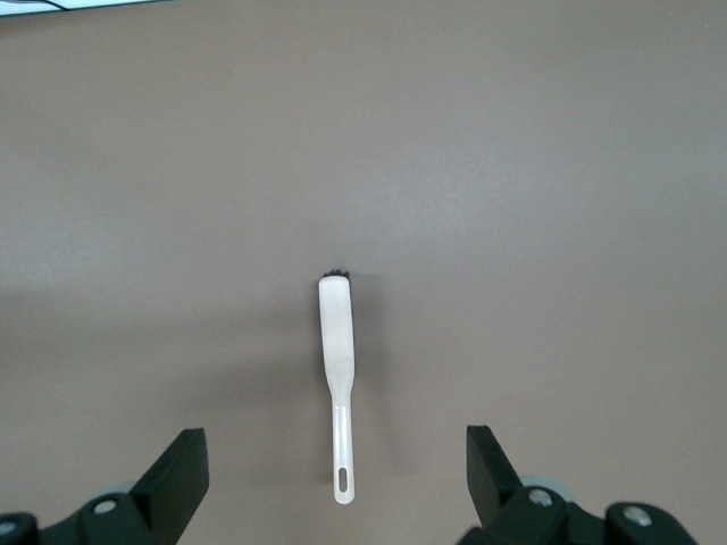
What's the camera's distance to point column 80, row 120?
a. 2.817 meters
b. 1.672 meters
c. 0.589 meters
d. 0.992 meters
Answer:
c
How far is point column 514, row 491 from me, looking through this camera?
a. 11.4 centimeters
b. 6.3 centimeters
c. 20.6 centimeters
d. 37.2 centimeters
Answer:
a
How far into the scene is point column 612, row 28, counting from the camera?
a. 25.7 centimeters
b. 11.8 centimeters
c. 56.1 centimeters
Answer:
c
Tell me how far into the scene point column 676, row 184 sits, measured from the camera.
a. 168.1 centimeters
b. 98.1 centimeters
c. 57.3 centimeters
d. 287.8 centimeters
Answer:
c
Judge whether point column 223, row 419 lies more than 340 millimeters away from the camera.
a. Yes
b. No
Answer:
a
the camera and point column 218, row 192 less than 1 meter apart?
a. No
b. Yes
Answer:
b
